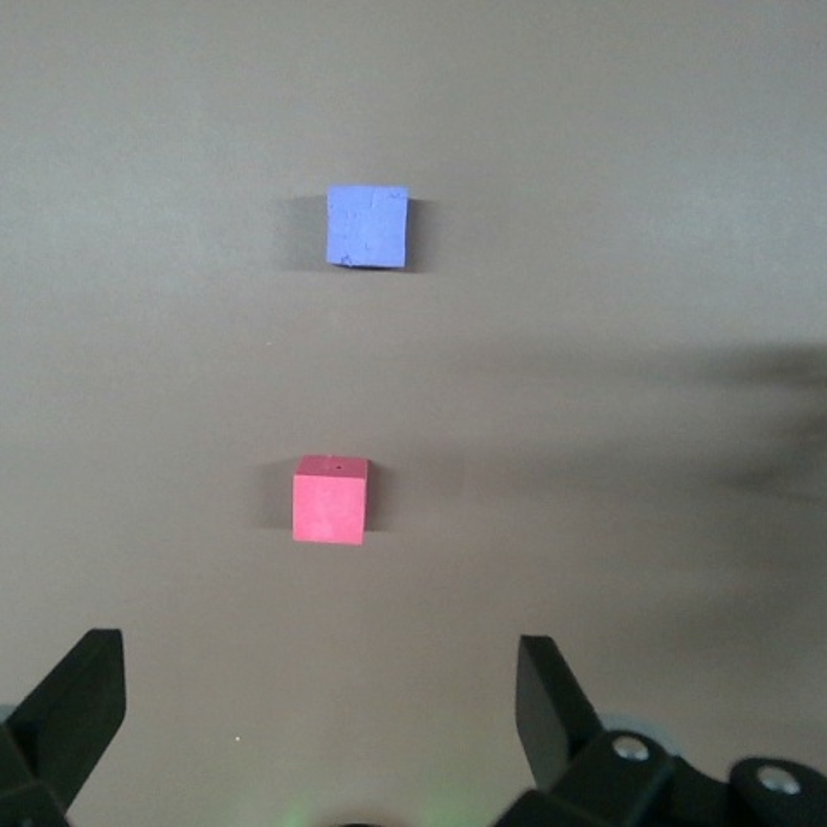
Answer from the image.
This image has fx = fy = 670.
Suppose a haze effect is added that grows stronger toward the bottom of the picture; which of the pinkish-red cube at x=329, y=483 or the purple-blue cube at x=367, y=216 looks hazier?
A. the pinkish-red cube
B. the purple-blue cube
A
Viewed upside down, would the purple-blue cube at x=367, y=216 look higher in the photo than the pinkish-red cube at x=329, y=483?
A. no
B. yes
A
